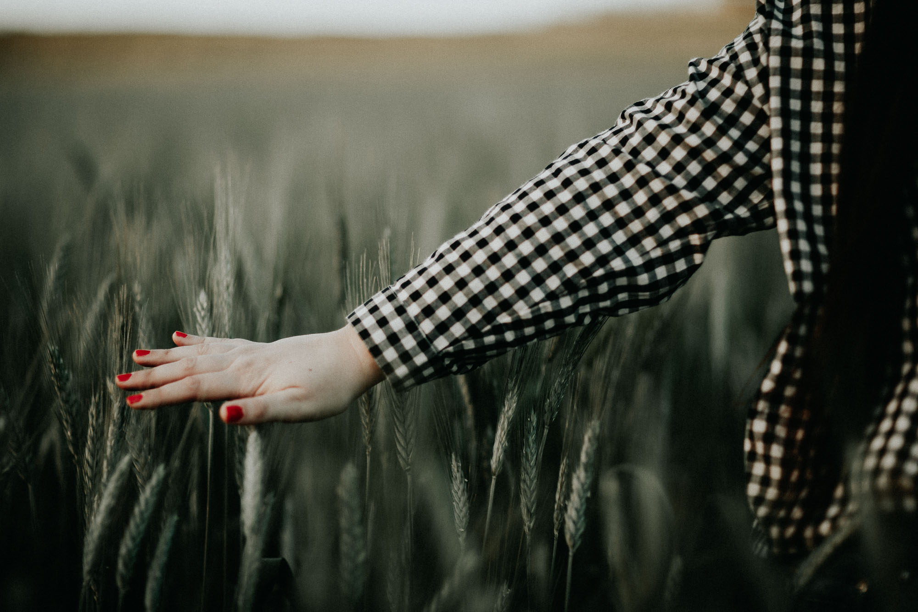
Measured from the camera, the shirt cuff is 16.5 in away.
